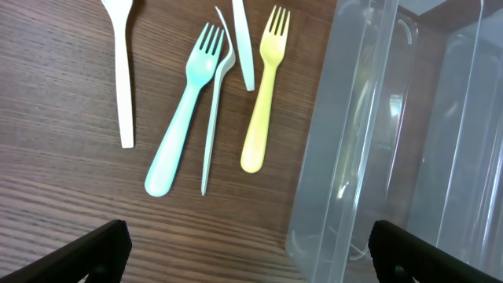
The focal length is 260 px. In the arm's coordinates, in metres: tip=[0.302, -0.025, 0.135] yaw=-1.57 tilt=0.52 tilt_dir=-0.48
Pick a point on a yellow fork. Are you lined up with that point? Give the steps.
Yellow fork: pixel (273, 44)
Where the gripper would land: (209, 178)
Offset right in the image ~ 0.060 m
Offset up in the image ~ 0.131 m
Image right, in the arm's axes = (cos(yaw), sin(yaw)) = (cos(-1.57), sin(-1.57)) = (0.001, -1.000)
Image up, in the arm's axes = (-sin(yaw), cos(yaw)) = (1.000, 0.001)
Move = offset right * image right + offset up * image up = 0.060 * (0.001, -1.000) + 0.131 * (1.000, 0.001) = (0.131, -0.060) m
Goal = tip + move = (0.302, -0.025) + (0.131, -0.060) = (0.433, -0.085) m
Length of the move = sqrt(0.131**2 + (-0.060)**2) = 0.144 m
Lined up (within 0.02 m)? 0.144 >= 0.02, so no
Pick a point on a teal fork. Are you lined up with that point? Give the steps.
Teal fork: pixel (203, 59)
Where the gripper would land: (209, 178)
Offset right in the image ~ -0.007 m
Offset up in the image ~ 0.109 m
Image right, in the arm's axes = (cos(yaw), sin(yaw)) = (cos(-1.57), sin(-1.57)) = (0.001, -1.000)
Image up, in the arm's axes = (-sin(yaw), cos(yaw)) = (1.000, 0.001)
Move = offset right * image right + offset up * image up = -0.007 * (0.001, -1.000) + 0.109 * (1.000, 0.001) = (0.109, 0.007) m
Goal = tip + move = (0.302, -0.025) + (0.109, 0.007) = (0.411, -0.018) m
Length of the move = sqrt(0.109**2 + 0.007**2) = 0.109 m
Lined up (within 0.02 m)? 0.109 >= 0.02, so no
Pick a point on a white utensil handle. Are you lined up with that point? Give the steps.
White utensil handle: pixel (122, 79)
Where the gripper would land: (209, 178)
Offset right in the image ~ -0.074 m
Offset up in the image ~ 0.086 m
Image right, in the arm's axes = (cos(yaw), sin(yaw)) = (cos(-1.57), sin(-1.57)) = (0.001, -1.000)
Image up, in the arm's axes = (-sin(yaw), cos(yaw)) = (1.000, 0.001)
Move = offset right * image right + offset up * image up = -0.074 * (0.001, -1.000) + 0.086 * (1.000, 0.001) = (0.086, 0.074) m
Goal = tip + move = (0.302, -0.025) + (0.086, 0.074) = (0.388, 0.049) m
Length of the move = sqrt(0.086**2 + 0.074**2) = 0.113 m
Lined up (within 0.02 m)? 0.113 >= 0.02, so no
